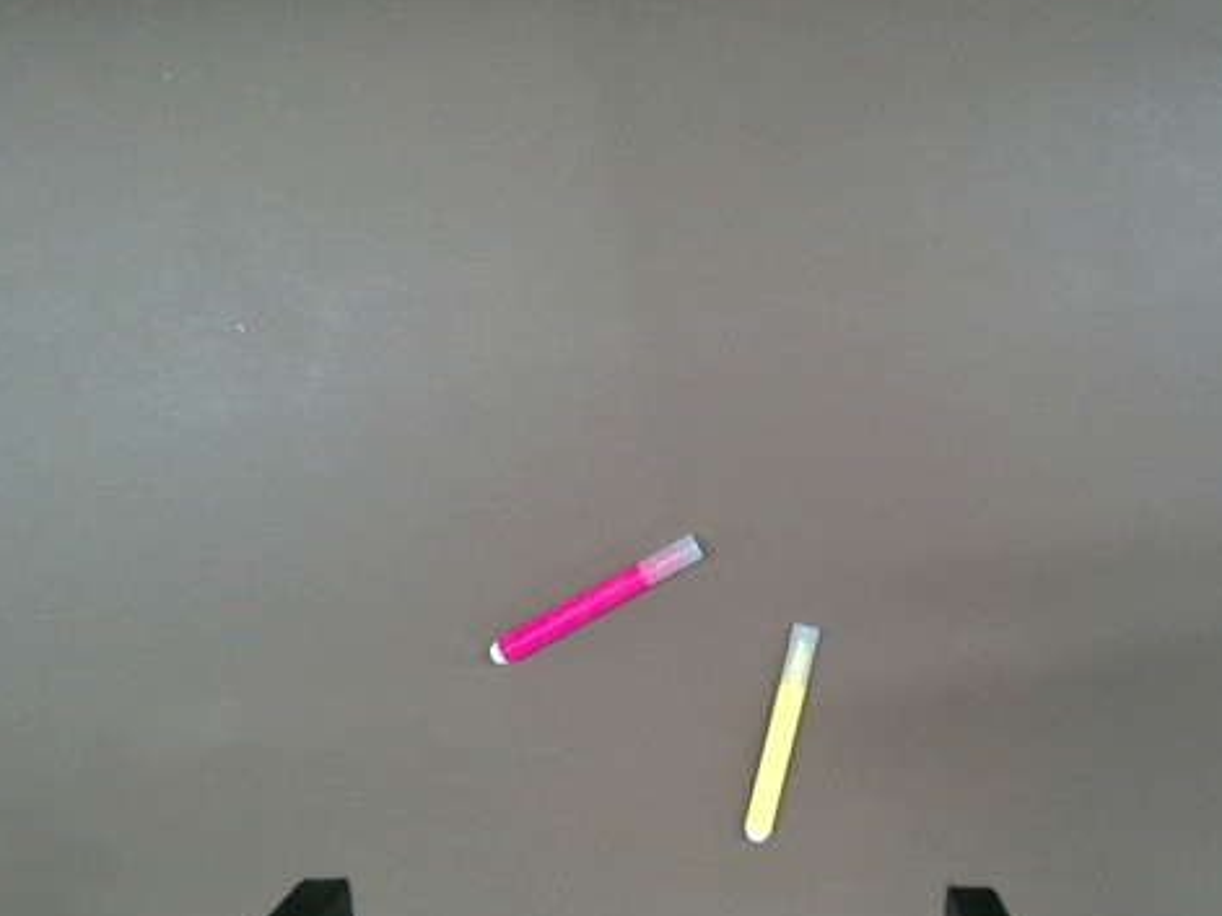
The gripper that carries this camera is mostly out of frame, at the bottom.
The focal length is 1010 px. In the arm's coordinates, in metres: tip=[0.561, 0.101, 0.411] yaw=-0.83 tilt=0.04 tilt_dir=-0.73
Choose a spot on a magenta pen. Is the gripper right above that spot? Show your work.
Magenta pen: pixel (681, 554)
Spot straight below the gripper: (666, 567)
Gap right in the picture ~ 0.009 m
Gap up in the picture ~ 0.008 m
Picture right, in the arm's axes = (cos(yaw), sin(yaw)) = (cos(-0.83), sin(-0.83)) = (0.675, -0.738)
Picture up, in the arm's axes = (-sin(yaw), cos(yaw)) = (0.738, 0.675)
Move = gap right * picture right + gap up * picture up = 0.009 * (0.675, -0.738) + 0.008 * (0.738, 0.675) = (0.012, -0.001) m
Target = tip + move = (0.561, 0.101) + (0.012, -0.001) = (0.573, 0.100) m
Distance to move = sqrt(0.012**2 + (-0.001)**2) = 0.012 m
Lined up (within 0.02 m)? 0.012 < 0.02, so yes
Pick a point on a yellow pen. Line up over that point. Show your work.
Yellow pen: pixel (802, 644)
Spot straight below the gripper: (666, 567)
Gap right in the picture ~ 0.078 m
Gap up in the picture ~ -0.046 m
Picture right, in the arm's axes = (cos(yaw), sin(yaw)) = (cos(-0.83), sin(-0.83)) = (0.675, -0.738)
Picture up, in the arm's axes = (-sin(yaw), cos(yaw)) = (0.738, 0.675)
Move = gap right * picture right + gap up * picture up = 0.078 * (0.675, -0.738) + (-0.046) * (0.738, 0.675) = (0.019, -0.089) m
Target = tip + move = (0.561, 0.101) + (0.019, -0.089) = (0.580, 0.012) m
Distance to move = sqrt(0.019**2 + (-0.089)**2) = 0.091 m
Lined up to begin with (within 0.02 m)? 0.091 >= 0.02, so no
